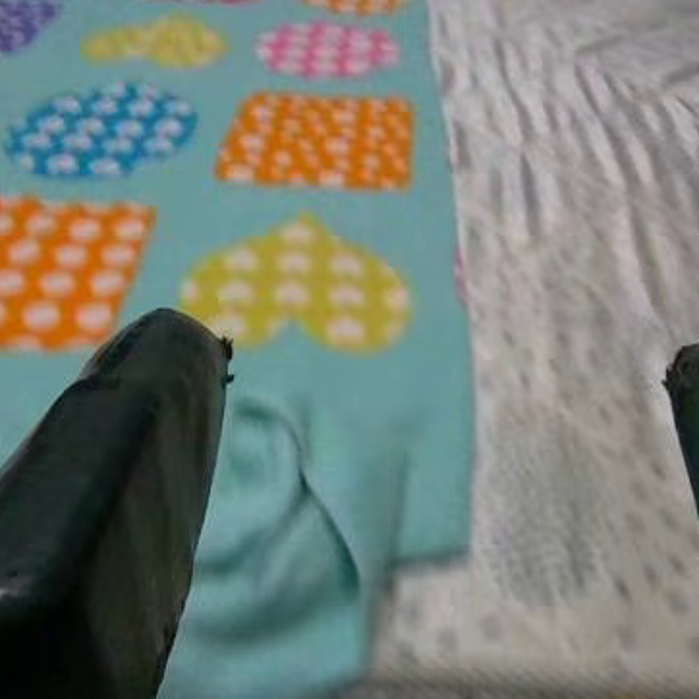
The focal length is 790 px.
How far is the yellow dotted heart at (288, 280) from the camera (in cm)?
46.7
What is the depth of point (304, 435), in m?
0.319
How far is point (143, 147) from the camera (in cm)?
56.9
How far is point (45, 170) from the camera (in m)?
0.539
